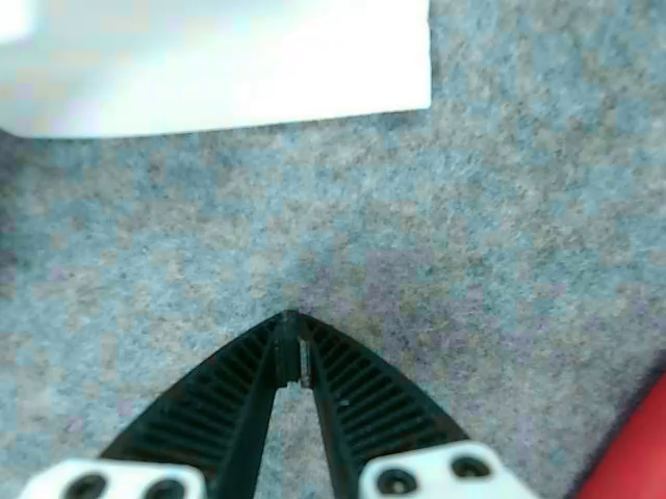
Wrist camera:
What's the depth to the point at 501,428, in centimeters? Maybe 13.4 cm.
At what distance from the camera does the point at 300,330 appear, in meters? 0.116 m.
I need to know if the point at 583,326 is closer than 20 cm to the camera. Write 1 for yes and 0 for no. 1
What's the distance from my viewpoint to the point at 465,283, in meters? The camera is 0.119 m from the point at 465,283.
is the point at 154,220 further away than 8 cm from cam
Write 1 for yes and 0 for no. 1
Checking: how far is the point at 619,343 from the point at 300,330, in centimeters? The distance is about 8.6 cm.
